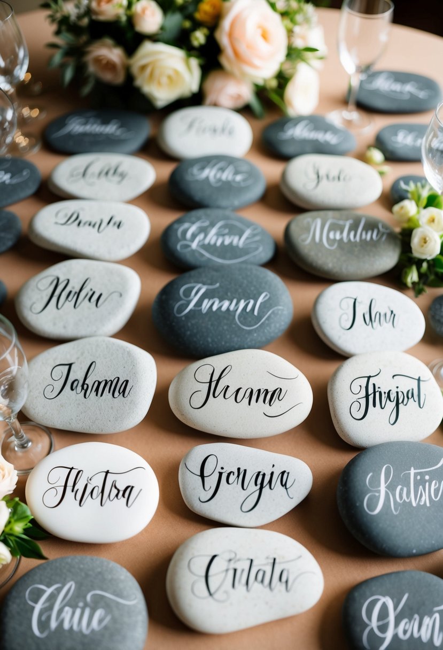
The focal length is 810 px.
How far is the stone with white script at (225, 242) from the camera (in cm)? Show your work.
Edge pixels: (161, 245), (274, 240)
True size ≈ 7.3 cm
Apparent size = √((274 − 161)² + (245 − 240)²) = 113 px
Distance = focal length × true size / apparent size = 810 × 7.3 / 113 = 52.3 cm
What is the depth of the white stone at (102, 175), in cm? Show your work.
Edge pixels: (51, 173), (154, 180)
True size ≈ 7.3 cm
Apparent size = √((154 − 51)² + (180 − 173)²) = 103 px
Distance = focal length × true size / apparent size = 810 × 7.3 / 103 = 57.4 cm
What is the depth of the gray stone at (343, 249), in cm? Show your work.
Edge pixels: (284, 245), (401, 245)
True size ≈ 7.5 cm
Apparent size = 401 − 284 = 117 px
Distance = focal length × true size / apparent size = 810 × 7.5 / 117 = 51.9 cm
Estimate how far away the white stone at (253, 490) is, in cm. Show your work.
Edge pixels: (179, 464), (309, 493)
True size ≈ 6.9 cm
Apparent size = √((309 − 179)² + (493 − 464)²) = 133 px
Distance = focal length × true size / apparent size = 810 × 6.9 / 133 = 42.0 cm
